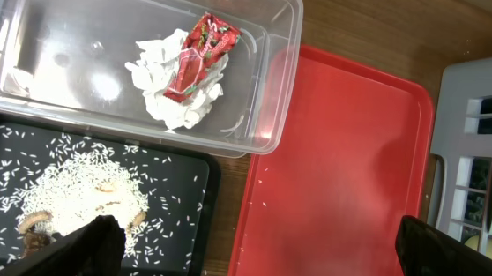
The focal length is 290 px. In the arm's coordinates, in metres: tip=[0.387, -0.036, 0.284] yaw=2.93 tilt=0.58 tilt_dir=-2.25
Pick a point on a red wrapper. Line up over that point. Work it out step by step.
Red wrapper: at (212, 40)
Going straight down, the gripper lands at: (194, 167)
Offset right in the picture ≈ 0.015 m
Offset up in the picture ≈ 0.162 m
Picture right, in the arm's axes = (cos(yaw), sin(yaw)) = (cos(2.93), sin(2.93)) = (-0.978, 0.210)
Picture up, in the arm's axes = (-sin(yaw), cos(yaw)) = (-0.210, -0.978)
Move = offset right × picture right + offset up × picture up = 0.015 × (-0.978, 0.210) + 0.162 × (-0.210, -0.978) = (-0.049, -0.155) m
Target = tip + move = (0.387, -0.036) + (-0.049, -0.155) = (0.338, -0.191) m
Distance to move = √((-0.049)² + (-0.155)²) = 0.163 m
Lined up to begin with (within 0.02 m)? 0.163 ≥ 0.02, so no
